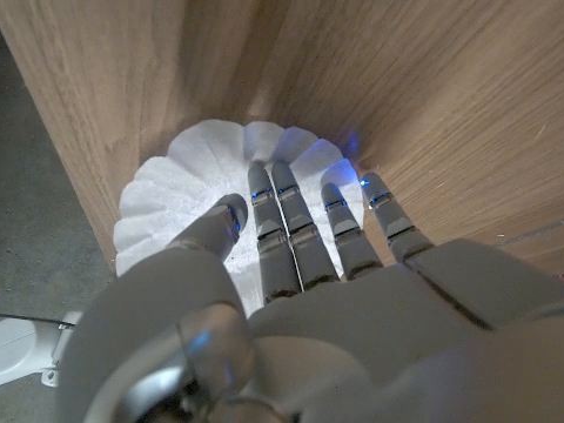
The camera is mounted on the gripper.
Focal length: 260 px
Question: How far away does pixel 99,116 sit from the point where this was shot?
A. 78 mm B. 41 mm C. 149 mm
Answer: C

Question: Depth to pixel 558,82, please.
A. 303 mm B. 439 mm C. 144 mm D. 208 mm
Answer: C

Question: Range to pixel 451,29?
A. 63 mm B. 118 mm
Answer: B

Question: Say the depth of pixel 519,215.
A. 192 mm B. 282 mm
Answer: B

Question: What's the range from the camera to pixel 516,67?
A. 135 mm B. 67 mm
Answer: A

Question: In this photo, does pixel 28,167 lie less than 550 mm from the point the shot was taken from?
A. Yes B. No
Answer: B

